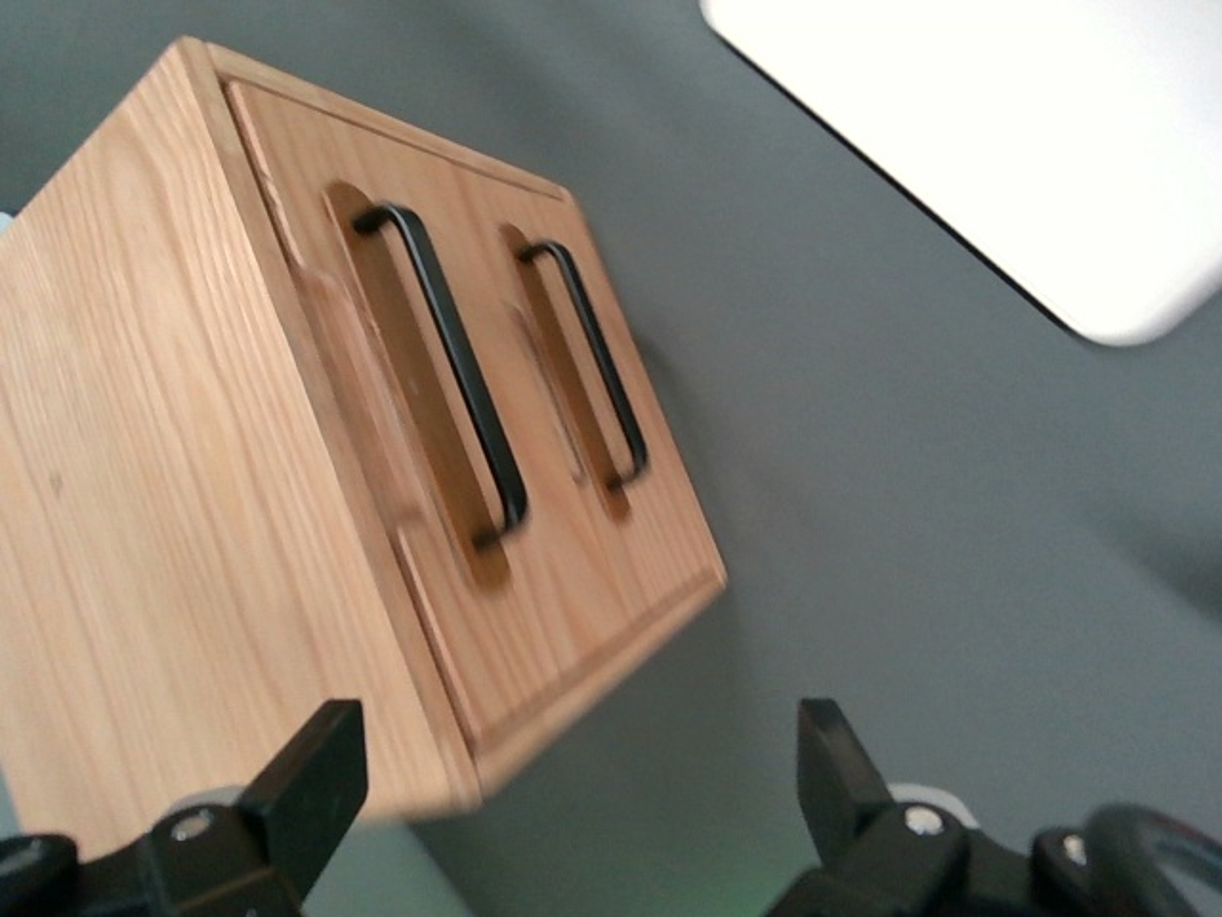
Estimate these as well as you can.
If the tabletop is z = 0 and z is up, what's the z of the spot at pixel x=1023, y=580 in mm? 0mm.
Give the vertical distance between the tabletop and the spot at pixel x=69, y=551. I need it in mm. 328mm.
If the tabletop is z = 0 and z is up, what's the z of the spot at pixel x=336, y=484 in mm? 330mm.
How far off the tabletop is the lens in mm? 534mm.
